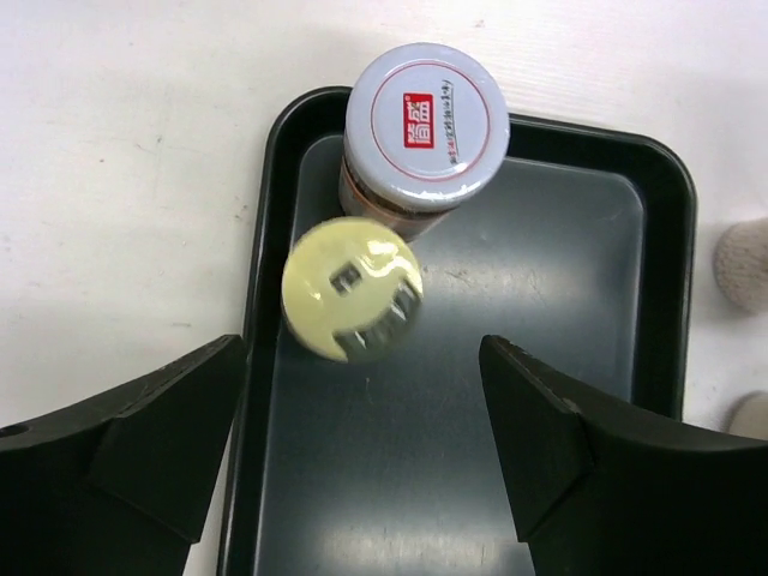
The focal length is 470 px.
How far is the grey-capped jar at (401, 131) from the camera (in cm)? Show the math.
Actual span ~ 5.9 cm
Edges: (347, 108), (495, 171)
Span in the image = sqrt((495 - 347)**2 + (171 - 108)**2) = 161 px
Distance from the camera = focal length * actual span / span in the image = 470 * 5.9 / 161 = 17.2 cm
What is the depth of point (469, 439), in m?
0.266
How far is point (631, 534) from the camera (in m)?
0.064
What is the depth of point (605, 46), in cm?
28.5
